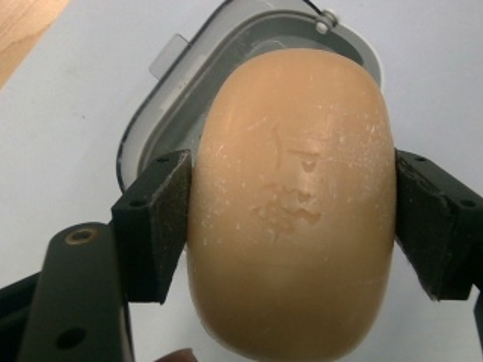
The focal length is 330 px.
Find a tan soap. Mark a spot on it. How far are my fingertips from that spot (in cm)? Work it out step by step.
Where the fingertips would meet: pixel (281, 167), depth ≈ 10.8 cm
Tan soap: pixel (292, 202), depth ≈ 8.1 cm
Ahead = object depth − fingertip depth = 8.1 − 10.8 = -2.7 cm
Right of the fingertips ≈ 0.1 cm
Down from the fingertips ≈ 1.0 cm
Straight-line distance = √(ahead² + right² + down²) = √((-2.7)² + 0.1² + 1.0²) = 2.9 cm
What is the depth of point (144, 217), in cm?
7.3
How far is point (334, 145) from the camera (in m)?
0.08
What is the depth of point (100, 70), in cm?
20.5
